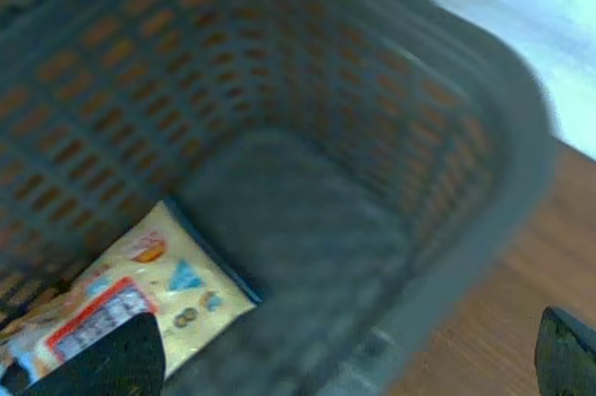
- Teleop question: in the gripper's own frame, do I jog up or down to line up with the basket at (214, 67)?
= Down
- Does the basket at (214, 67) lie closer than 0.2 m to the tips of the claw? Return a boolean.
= False
